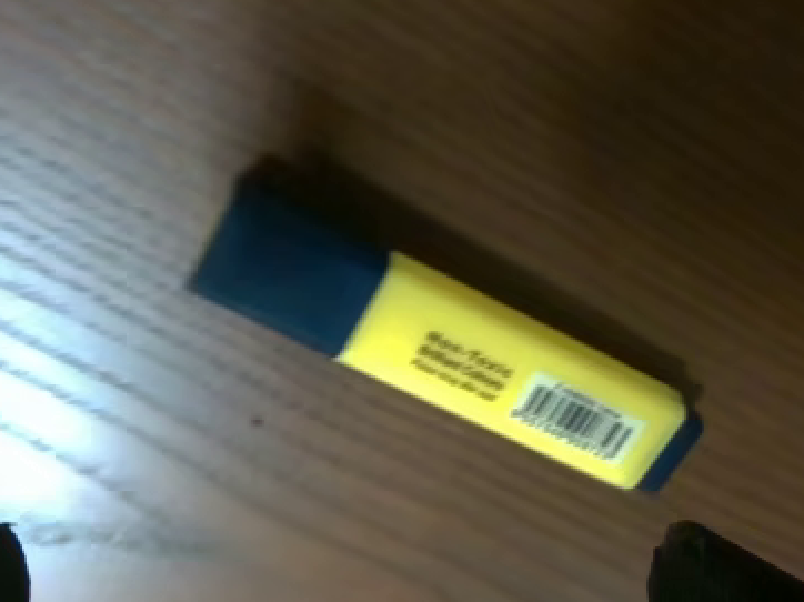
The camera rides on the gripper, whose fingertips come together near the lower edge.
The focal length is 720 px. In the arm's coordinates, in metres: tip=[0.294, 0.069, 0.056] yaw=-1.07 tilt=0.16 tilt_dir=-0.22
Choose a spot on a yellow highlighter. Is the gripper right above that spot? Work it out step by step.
Yellow highlighter: pixel (332, 289)
Going straight down, the gripper lands at: (300, 380)
Offset right in the picture ≈ 0.005 m
Offset up in the picture ≈ 0.026 m
Picture right, in the arm's axes = (cos(yaw), sin(yaw)) = (cos(-1.07), sin(-1.07)) = (0.480, -0.877)
Picture up, in the arm's axes = (-sin(yaw), cos(yaw)) = (0.877, 0.480)
Move = offset right × picture right + offset up × picture up = 0.005 × (0.480, -0.877) + 0.026 × (0.877, 0.480) = (0.025, 0.008) m
Target = tip + move = (0.294, 0.069) + (0.025, 0.008) = (0.319, 0.077) m
Distance to move = √(0.025² + 0.008²) = 0.026 m
Lined up (within 0.02 m)? 0.026 ≥ 0.02, so no
